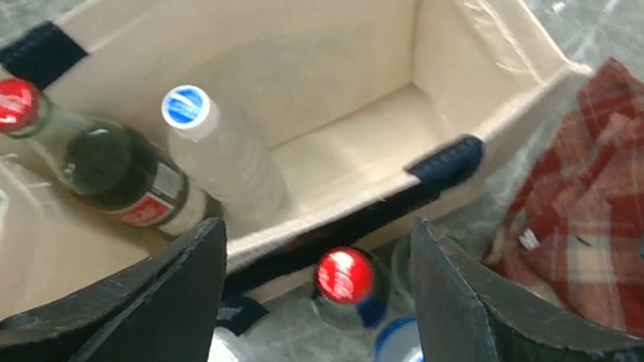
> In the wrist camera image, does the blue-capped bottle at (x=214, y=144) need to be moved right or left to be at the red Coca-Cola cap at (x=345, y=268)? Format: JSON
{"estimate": "right"}
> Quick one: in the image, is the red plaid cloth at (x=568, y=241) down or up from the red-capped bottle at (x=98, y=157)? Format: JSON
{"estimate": "down"}
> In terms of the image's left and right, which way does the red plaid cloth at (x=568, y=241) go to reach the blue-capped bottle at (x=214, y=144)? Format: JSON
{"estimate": "left"}
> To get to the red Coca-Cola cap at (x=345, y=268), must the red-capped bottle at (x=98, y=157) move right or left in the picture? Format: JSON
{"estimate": "right"}
